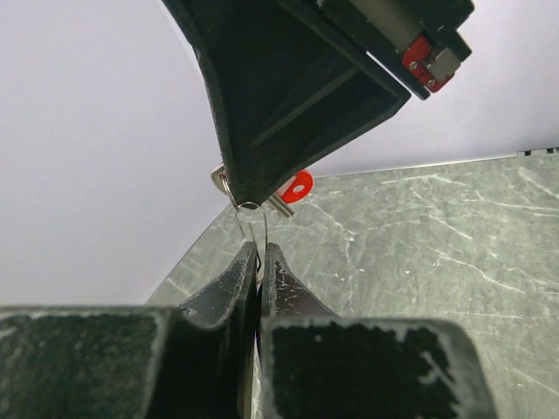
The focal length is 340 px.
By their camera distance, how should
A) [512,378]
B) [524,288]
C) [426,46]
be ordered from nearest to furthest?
[426,46] < [512,378] < [524,288]

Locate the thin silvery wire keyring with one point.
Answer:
(251, 227)

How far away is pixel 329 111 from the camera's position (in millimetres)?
121

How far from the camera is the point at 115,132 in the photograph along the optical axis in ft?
2.204

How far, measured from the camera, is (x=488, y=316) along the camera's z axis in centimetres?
37.5

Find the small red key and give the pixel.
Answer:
(297, 185)

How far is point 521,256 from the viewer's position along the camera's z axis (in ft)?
1.358

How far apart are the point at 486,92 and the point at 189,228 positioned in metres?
0.658

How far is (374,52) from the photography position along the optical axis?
85mm

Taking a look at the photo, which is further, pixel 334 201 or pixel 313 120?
pixel 334 201

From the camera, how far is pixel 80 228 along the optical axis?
24.56 inches

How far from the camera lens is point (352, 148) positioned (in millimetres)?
763

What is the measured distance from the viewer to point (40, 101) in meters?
0.571

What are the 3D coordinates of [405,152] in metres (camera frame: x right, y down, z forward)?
(0.264, -0.124, 0.708)

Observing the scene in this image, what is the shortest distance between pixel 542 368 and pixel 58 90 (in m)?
0.776

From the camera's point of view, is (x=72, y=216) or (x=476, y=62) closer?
(x=476, y=62)

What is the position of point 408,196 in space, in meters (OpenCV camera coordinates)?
(0.226, -0.026, 0.594)

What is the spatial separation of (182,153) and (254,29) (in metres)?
0.739

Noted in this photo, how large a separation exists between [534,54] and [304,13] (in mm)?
594
